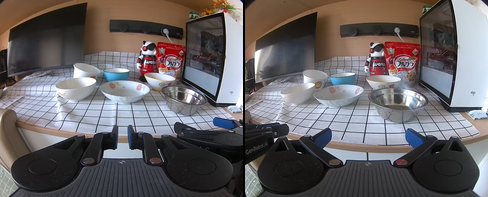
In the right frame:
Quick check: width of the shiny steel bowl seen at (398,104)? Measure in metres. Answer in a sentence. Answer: The breadth of the shiny steel bowl seen at (398,104) is about 0.134 m.
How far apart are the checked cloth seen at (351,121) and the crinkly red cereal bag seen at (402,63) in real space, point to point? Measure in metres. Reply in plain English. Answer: Straight-line distance, the checked cloth seen at (351,121) to the crinkly red cereal bag seen at (402,63): 0.435 m.
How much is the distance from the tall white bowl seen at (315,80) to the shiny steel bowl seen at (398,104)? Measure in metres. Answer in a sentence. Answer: The estimated distance from the shiny steel bowl seen at (398,104) to the tall white bowl seen at (315,80) is 0.415 m.
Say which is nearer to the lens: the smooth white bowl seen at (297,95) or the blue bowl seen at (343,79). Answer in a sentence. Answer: In the comparison between the smooth white bowl seen at (297,95) and the blue bowl seen at (343,79), the closer to the camera is the smooth white bowl.
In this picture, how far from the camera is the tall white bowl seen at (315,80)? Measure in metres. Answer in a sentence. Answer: From where the picture was taken, the tall white bowl seen at (315,80) is about 0.519 m away.
